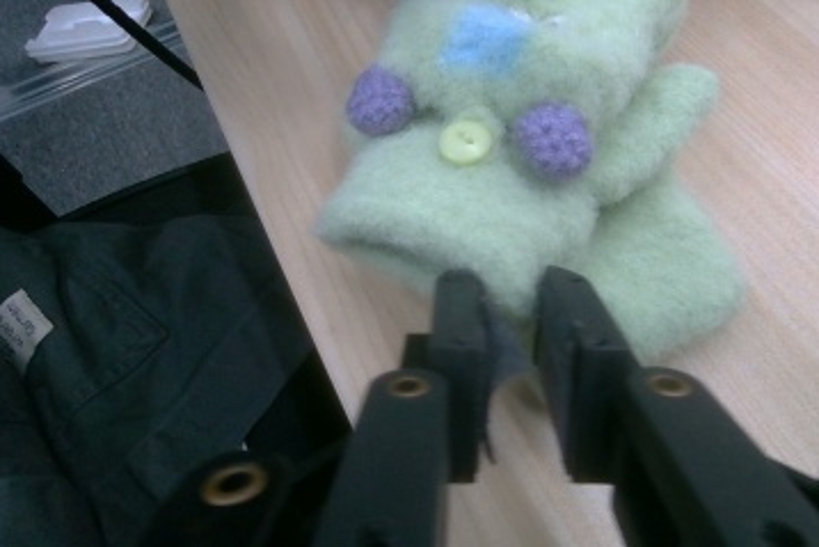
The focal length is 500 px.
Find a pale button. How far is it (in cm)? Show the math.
Position in the image: (467, 138)
Edge pixels: (440, 141), (490, 141)
Size in the image = 490 − 440 = 50 px
Physical size ≈ 1.1 cm
Distance from the camera = focal length × physical size / size in the image = 500 × 1.1 / 50 = 11.0 cm
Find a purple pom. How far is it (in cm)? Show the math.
Position in the image: (383, 99)
Edge pixels: (366, 133), (395, 76)
Size in the image = √((395 − 366)² + (133 − 76)²) = 64 px
Physical size ≈ 1.5 cm
Distance from the camera = focal length × physical size / size in the image = 500 × 1.5 / 64 = 11.7 cm
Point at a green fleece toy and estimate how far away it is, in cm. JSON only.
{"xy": [520, 117], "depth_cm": 11.0}
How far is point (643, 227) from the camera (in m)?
0.13
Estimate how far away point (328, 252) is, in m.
0.14
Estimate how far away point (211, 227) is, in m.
0.27
